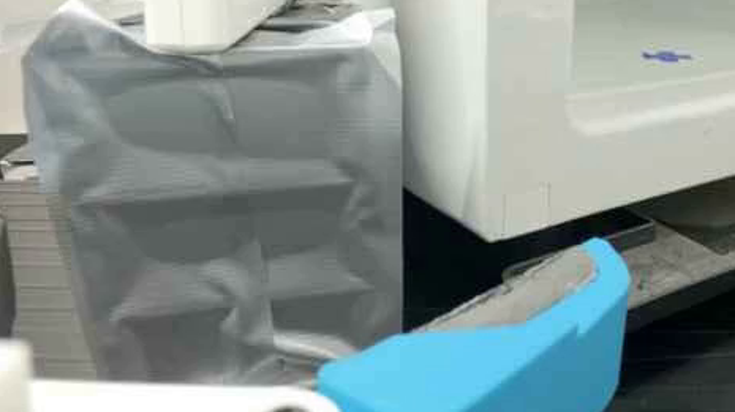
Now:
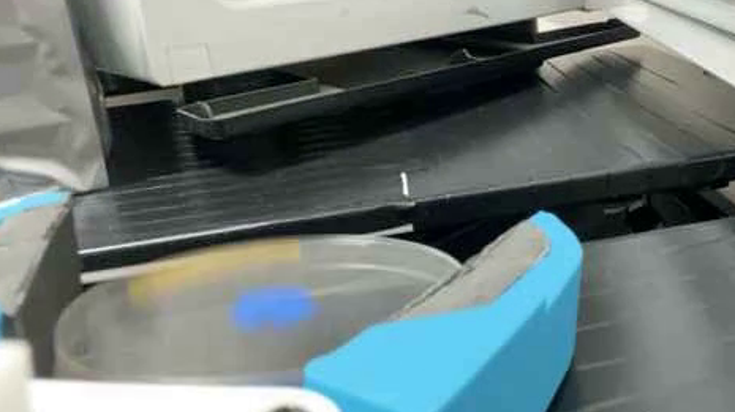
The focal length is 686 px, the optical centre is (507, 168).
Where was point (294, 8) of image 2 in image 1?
[655, 130]
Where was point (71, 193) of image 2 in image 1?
hidden
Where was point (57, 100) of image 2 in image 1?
[362, 261]
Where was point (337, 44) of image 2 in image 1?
[689, 176]
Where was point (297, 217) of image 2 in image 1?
out of view
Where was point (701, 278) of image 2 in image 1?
out of view
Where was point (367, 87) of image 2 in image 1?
out of view
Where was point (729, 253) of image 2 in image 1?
out of view
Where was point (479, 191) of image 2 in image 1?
out of view
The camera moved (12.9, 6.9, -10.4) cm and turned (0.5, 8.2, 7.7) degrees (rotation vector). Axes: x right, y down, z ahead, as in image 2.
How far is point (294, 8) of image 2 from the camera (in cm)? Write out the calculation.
In image 1: (655, 130)
Lens distortion: small
Without the rotation = (655, 130) rotated by (-0.5, -8.2, -7.7) degrees = (549, 124)
Parallax in x = 549 - 294 = 255 px
Pixels from centre = 549 - 507 = 42 px
Depth = (focal length * move right - pixels from centre * move ahead) / parallax = (686 * 12.9 - 42 * (-10.4)) / 255 = (8849.4 - (-436.8)) / 255 = 9286.2 / 255 = 36.4 cm
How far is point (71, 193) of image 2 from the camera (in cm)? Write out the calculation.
In image 1: hidden, so can't triangulate
Depth ≈ 32.0 cm
